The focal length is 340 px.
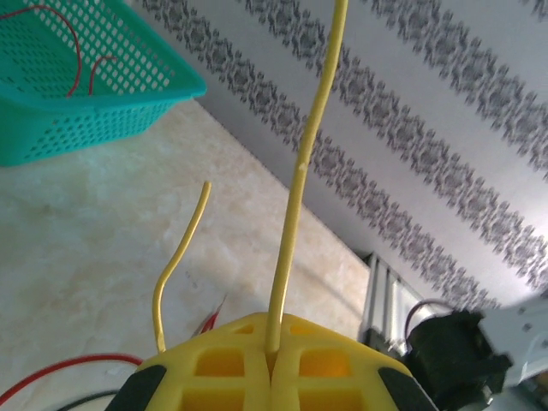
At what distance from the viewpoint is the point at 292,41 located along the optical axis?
0.600 m

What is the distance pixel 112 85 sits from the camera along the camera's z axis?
0.453 m

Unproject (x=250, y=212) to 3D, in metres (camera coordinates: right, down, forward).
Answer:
(-0.026, 0.007, 0.501)

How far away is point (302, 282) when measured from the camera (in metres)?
0.470

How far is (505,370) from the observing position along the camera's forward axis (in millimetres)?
301

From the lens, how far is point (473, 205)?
1.947 ft

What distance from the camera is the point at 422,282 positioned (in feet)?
2.214

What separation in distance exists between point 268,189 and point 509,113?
0.404 m

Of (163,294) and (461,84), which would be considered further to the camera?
(461,84)

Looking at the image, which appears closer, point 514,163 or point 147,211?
point 147,211

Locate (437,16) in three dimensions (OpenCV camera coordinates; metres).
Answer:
(0.262, -0.295, 0.514)

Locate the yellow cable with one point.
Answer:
[295,197]

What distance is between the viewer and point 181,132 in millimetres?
524

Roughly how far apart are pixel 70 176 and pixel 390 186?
0.520 metres

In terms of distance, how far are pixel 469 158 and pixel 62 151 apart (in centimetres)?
59.8

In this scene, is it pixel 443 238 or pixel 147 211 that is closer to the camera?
pixel 147 211

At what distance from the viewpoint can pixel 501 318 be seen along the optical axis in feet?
1.087

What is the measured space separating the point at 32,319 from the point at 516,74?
0.670m
